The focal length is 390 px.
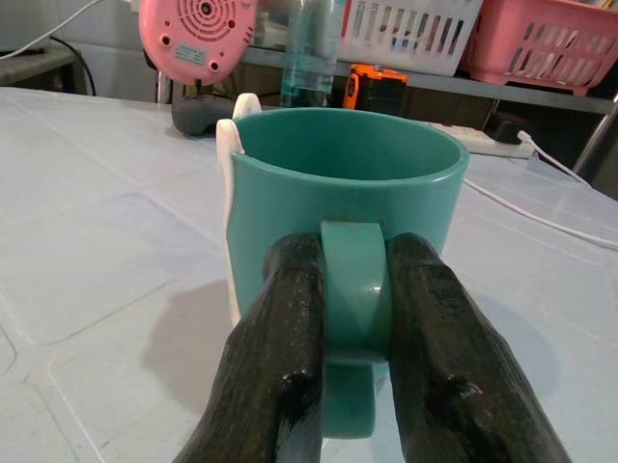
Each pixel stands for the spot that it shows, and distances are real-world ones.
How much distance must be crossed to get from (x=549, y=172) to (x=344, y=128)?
47.5 cm

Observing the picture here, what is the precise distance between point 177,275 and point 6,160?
21.2cm

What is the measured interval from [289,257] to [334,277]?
0.010 m

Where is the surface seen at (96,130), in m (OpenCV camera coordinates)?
(-0.221, -0.098, 0.405)

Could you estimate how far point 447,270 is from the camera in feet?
0.242

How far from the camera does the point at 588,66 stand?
634 mm

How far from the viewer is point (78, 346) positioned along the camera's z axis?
160 mm

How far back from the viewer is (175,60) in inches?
17.98

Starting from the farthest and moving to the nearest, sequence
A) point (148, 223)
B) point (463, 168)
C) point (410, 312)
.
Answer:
1. point (148, 223)
2. point (463, 168)
3. point (410, 312)

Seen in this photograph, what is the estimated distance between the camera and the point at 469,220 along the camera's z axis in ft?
1.134

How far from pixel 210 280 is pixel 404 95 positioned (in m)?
0.396

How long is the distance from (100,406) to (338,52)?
0.516 metres

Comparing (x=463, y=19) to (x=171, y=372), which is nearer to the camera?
(x=171, y=372)

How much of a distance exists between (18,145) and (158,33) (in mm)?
196

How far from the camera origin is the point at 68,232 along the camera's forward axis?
23.3 centimetres

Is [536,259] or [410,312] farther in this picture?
[536,259]

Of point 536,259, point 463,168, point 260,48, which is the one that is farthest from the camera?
point 260,48

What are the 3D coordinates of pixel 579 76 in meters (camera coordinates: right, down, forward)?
(0.447, -0.244, 0.643)

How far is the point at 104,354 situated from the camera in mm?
159

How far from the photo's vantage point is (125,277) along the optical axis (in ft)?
0.671

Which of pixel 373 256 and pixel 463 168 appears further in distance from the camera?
pixel 463 168

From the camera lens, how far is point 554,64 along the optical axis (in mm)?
622

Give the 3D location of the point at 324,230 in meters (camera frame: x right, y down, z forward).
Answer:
(0.004, 0.001, 0.093)
